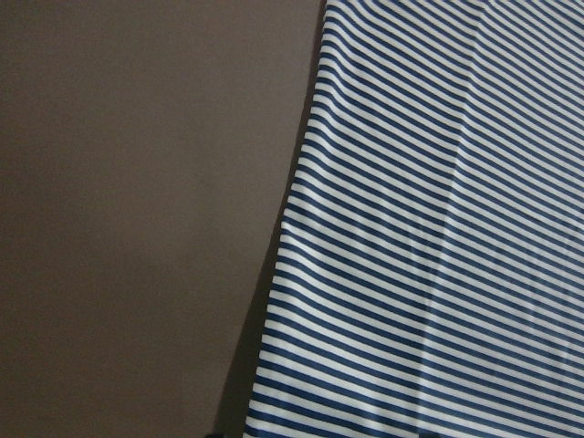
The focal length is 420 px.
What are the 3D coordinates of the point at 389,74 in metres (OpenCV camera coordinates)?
(0.052, -0.080, 0.230)

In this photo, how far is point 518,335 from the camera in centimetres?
24.3

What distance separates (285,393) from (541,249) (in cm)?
18.1

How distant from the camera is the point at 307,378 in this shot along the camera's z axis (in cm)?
18.9

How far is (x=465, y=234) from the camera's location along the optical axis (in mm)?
238

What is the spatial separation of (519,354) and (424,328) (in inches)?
2.67

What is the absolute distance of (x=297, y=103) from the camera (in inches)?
8.01

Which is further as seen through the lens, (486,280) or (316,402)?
(486,280)

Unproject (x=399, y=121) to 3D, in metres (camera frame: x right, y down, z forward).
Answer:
(0.058, -0.054, 0.229)

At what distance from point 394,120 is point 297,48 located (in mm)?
64

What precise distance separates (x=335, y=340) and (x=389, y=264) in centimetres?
4.8

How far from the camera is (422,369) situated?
8.46 inches

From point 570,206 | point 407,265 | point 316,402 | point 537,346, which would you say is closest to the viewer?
point 316,402

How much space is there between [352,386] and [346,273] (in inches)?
2.07

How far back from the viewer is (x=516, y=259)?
0.249 meters

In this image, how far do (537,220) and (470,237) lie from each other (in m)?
0.054

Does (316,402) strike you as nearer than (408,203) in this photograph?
Yes

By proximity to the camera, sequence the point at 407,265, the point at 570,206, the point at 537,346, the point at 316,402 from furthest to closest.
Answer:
the point at 570,206 > the point at 537,346 > the point at 407,265 > the point at 316,402

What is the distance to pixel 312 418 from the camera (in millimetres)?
187

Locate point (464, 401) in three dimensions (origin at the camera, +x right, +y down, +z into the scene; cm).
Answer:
(9.0, 9.4, 22.2)

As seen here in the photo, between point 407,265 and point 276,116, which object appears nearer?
point 276,116

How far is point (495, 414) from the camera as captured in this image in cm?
22.8

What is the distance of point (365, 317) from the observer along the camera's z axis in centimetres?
20.7
